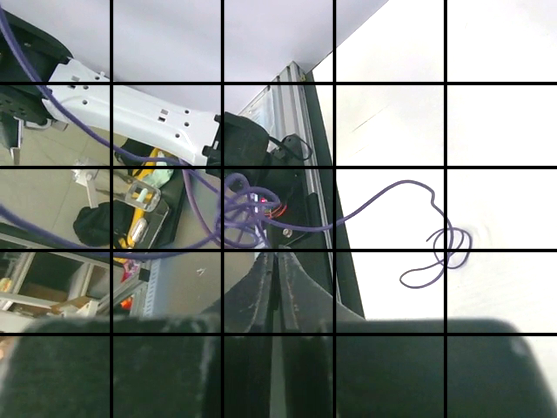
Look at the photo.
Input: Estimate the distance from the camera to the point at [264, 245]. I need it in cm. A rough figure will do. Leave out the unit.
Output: 51
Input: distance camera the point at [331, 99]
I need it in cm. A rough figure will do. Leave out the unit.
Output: 54
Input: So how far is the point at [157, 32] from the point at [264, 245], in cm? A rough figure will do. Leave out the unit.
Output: 45
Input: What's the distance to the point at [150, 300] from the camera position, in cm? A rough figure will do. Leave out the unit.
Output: 75
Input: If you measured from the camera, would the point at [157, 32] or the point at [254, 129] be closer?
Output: point at [254, 129]
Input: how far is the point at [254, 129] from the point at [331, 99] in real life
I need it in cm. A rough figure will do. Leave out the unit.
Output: 17
